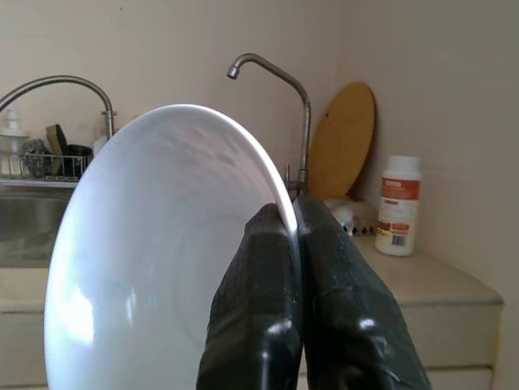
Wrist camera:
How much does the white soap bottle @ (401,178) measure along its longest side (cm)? 13.5 cm
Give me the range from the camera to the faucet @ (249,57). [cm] 70.0 cm
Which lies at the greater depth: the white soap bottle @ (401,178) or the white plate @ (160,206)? the white soap bottle
